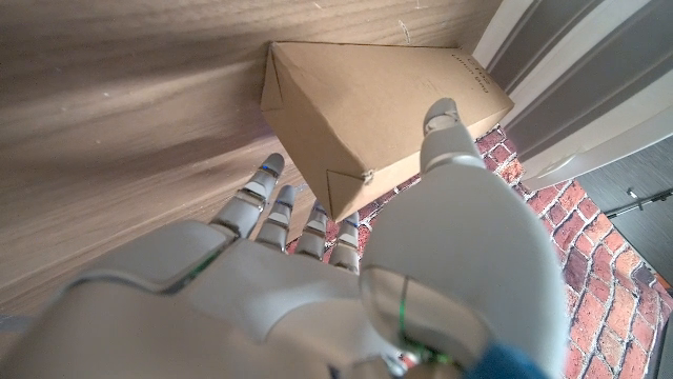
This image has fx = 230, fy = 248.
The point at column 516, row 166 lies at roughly 0.922 meters from the camera.
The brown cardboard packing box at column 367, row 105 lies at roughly 0.150 meters from the camera.
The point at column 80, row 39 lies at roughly 0.092 meters from the camera.
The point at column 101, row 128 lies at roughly 0.121 meters from the camera.
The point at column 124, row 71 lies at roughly 0.108 meters from the camera.
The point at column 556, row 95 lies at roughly 0.260 meters from the camera.
